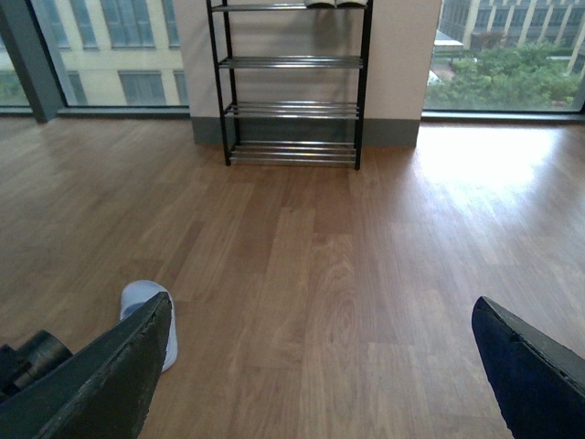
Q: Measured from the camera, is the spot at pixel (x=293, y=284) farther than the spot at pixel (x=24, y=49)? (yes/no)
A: no
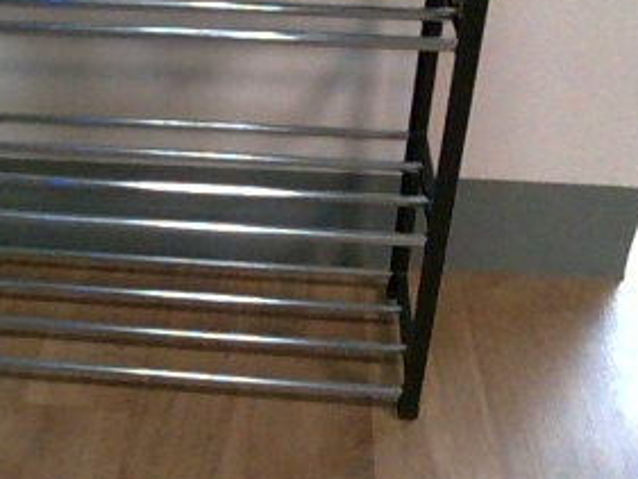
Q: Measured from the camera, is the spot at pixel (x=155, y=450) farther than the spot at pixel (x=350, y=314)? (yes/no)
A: no
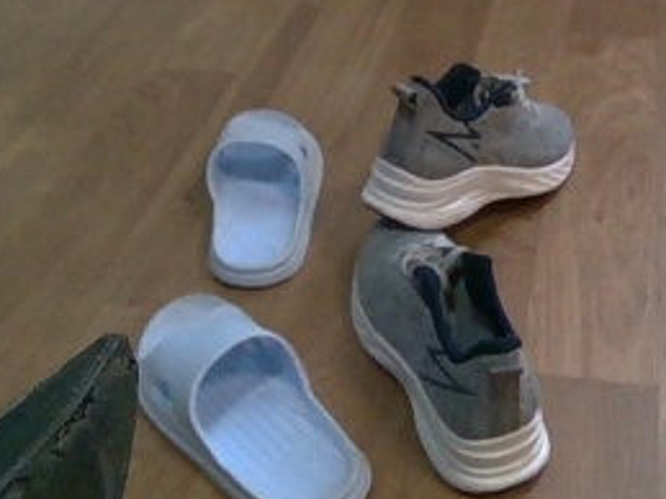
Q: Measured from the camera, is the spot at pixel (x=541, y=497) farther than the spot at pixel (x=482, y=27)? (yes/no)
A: no
